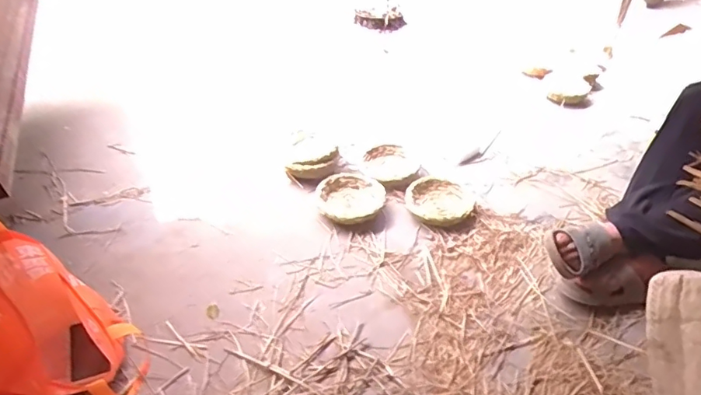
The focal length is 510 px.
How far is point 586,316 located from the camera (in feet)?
3.777

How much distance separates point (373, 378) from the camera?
3.357ft

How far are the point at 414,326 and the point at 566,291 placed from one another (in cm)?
36.8

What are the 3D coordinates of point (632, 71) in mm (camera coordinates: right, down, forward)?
(1177, -526, 2127)

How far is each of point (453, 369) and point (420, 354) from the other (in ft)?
0.241

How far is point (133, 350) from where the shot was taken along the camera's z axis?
1070mm

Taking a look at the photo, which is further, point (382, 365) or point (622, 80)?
point (622, 80)

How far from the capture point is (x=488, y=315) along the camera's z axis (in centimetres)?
114.4

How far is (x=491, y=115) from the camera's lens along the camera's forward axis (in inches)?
74.21

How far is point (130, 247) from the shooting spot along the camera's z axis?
1.355 meters

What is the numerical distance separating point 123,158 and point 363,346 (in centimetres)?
120.9

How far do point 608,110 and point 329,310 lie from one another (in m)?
1.385

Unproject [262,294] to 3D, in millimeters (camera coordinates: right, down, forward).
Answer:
(-211, 232, 1224)

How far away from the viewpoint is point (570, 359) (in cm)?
104.2

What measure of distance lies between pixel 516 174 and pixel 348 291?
70.2 centimetres

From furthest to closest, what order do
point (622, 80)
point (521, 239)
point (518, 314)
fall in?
point (622, 80) → point (521, 239) → point (518, 314)

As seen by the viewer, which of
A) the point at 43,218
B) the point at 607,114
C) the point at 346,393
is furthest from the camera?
the point at 607,114

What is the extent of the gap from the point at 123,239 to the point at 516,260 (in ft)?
3.384

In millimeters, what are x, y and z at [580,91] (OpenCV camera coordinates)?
(895, -413, 1989)

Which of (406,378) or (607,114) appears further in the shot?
(607,114)

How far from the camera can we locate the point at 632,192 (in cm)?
122.4

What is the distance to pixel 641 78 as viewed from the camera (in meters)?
2.083

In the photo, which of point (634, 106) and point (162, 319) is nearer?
point (162, 319)
